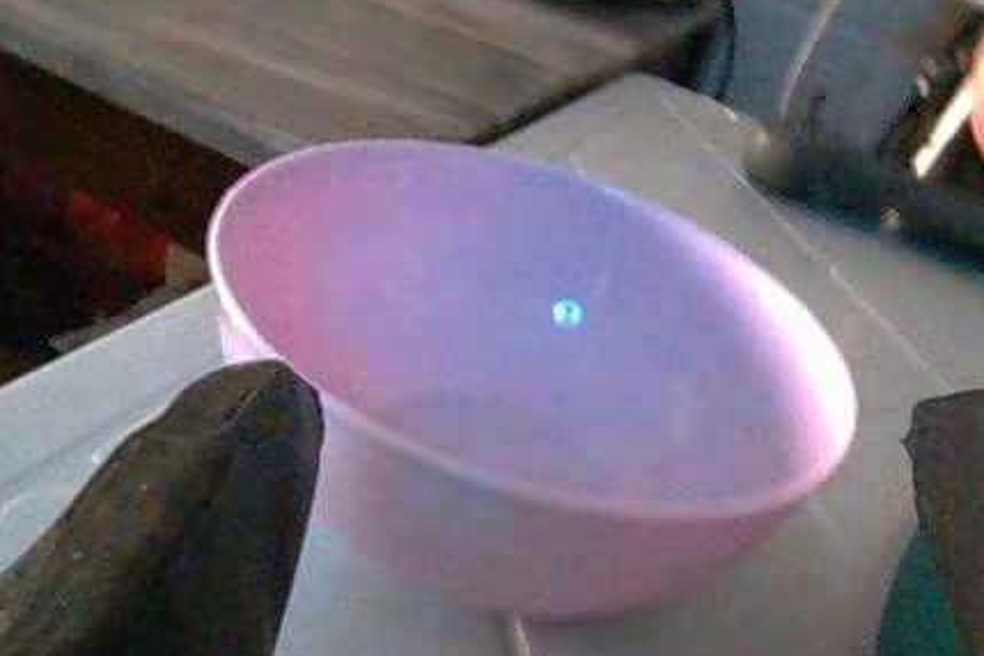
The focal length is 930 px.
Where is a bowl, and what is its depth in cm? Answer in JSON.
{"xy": [583, 404], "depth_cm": 25.5}
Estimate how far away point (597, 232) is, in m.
0.25
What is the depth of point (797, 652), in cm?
21.7
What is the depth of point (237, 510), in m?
0.08
